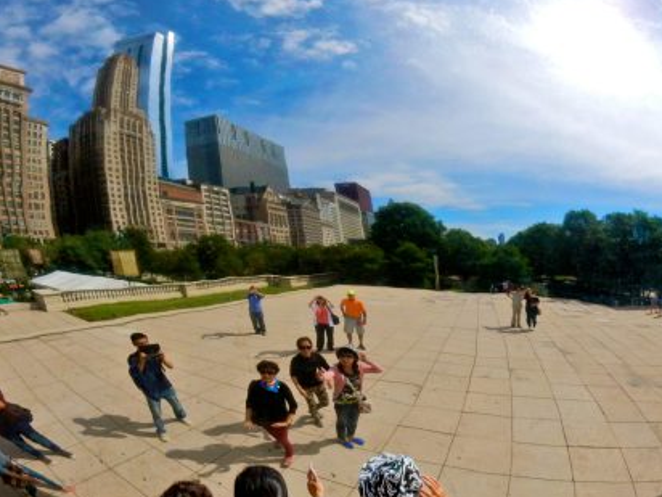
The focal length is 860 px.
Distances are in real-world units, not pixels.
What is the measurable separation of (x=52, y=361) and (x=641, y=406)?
103 inches

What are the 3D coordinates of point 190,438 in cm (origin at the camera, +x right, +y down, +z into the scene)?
(-61, 82, 370)

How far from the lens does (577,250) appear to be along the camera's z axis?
3861 mm

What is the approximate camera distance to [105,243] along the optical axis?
3.74 metres

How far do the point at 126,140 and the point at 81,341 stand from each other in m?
0.91

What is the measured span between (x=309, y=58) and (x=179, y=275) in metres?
1.09

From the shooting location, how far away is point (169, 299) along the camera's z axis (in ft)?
12.2

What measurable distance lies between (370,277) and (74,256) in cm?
130

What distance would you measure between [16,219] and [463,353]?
80.6 inches

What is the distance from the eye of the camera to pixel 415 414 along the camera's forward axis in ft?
12.0

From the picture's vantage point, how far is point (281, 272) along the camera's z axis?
3780mm

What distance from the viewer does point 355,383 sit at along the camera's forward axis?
3696 millimetres

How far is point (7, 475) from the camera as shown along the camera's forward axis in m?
4.02

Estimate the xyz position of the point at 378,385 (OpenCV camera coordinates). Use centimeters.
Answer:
(20, 58, 368)

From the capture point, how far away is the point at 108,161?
3684 mm

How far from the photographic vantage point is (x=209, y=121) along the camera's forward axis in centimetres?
364

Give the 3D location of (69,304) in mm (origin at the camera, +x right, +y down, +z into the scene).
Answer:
(-1146, 247, 3726)

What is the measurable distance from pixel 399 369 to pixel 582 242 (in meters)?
0.99
